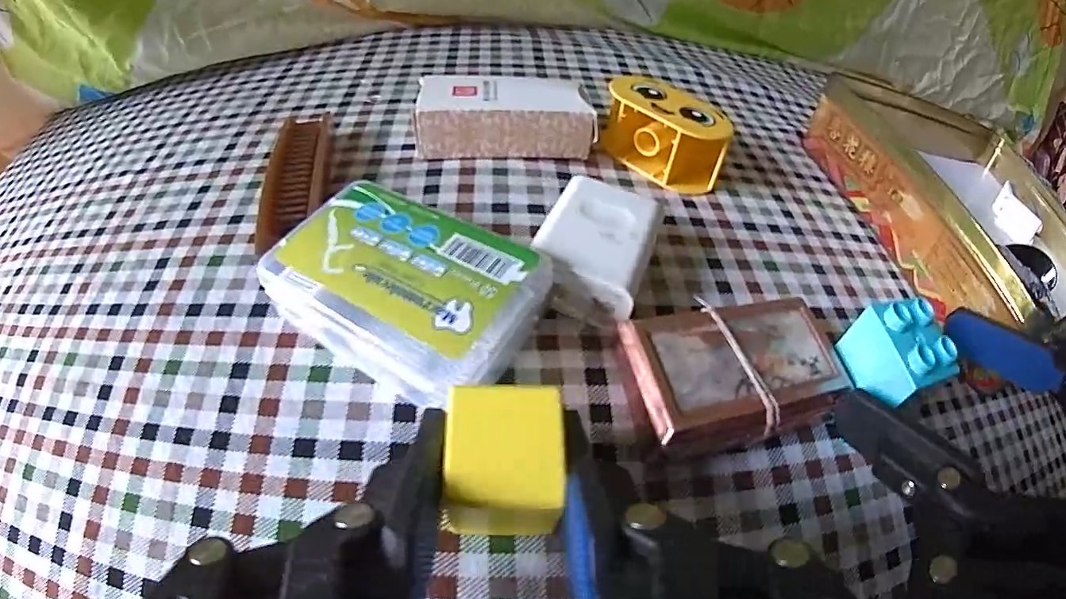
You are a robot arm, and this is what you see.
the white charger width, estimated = 3.6 cm
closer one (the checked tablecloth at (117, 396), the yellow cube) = The yellow cube
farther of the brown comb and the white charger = The brown comb
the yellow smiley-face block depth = 19.6 cm
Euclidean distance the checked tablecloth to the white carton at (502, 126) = 18.5 cm
